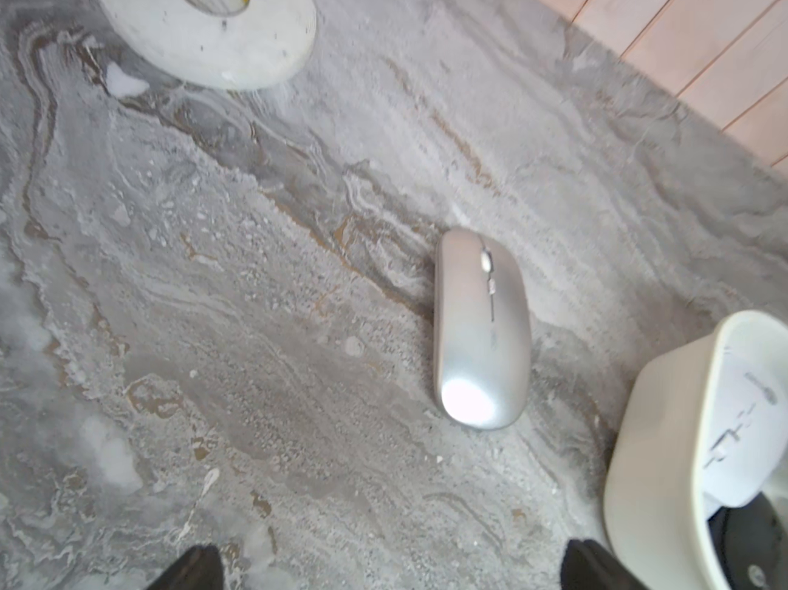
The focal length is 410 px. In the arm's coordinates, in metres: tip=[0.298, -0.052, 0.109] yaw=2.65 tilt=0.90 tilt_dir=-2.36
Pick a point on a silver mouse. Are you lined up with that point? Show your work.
Silver mouse: at (482, 305)
Going straight down, the gripper lands at: (317, 529)
Error right in the picture ~ 0.078 m
Error up in the picture ~ 0.101 m
Picture right, in the arm's axes = (cos(yaw), sin(yaw)) = (cos(2.65), sin(2.65)) = (-0.882, 0.472)
Picture up, in the arm's axes = (-sin(yaw), cos(yaw)) = (-0.472, -0.882)
Move = error right * picture right + error up * picture up = 0.078 * (-0.882, 0.472) + 0.101 * (-0.472, -0.882) = (-0.116, -0.052) m
Goal = tip + move = (0.298, -0.052) + (-0.116, -0.052) = (0.182, -0.104) m
Length of the move = sqrt((-0.116)**2 + (-0.052)**2) = 0.127 m
Lined up (within 0.02 m)? 0.127 >= 0.02, so no
